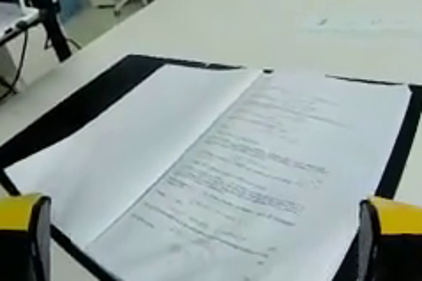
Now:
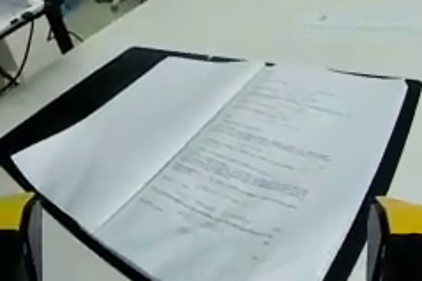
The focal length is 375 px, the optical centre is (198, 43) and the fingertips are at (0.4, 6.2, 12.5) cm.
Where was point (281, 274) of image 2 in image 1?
out of view
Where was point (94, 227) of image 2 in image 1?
[85, 243]
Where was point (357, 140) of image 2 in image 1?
[357, 151]
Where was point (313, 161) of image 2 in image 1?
[311, 174]
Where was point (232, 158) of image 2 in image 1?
[226, 171]
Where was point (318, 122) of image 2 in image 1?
[317, 133]
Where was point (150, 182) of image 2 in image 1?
[143, 197]
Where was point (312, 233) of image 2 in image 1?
[310, 252]
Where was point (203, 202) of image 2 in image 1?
[197, 218]
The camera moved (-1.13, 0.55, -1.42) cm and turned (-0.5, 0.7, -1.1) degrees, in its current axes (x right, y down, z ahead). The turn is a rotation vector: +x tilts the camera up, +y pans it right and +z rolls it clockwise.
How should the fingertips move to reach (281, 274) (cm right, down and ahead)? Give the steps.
In image 1: out of view, so can't triangulate
Depth ≈ 21.1 cm
Right of the camera ≈ 5.6 cm
Down from the camera ≈ 15.4 cm
From the fingertips = (right, down, depth) - fingertips = (5.6, 15.4, 21.1) - (0.4, 6.2, 12.5) = (5.2, 9.2, 8.6) cm
Between the fingers? no
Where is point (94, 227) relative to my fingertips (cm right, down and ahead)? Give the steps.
In image 1: (85, 243)
Lens distortion: too large to triangulate
Depth ≈ 29.6 cm
Right of the camera ≈ -9.2 cm
Down from the camera ≈ 16.3 cm
From the fingertips = (right, down, depth) - fingertips = (-9.2, 16.3, 29.6) - (0.4, 6.2, 12.5) = (-9.6, 10.1, 17.1) cm
Between the fingers? no
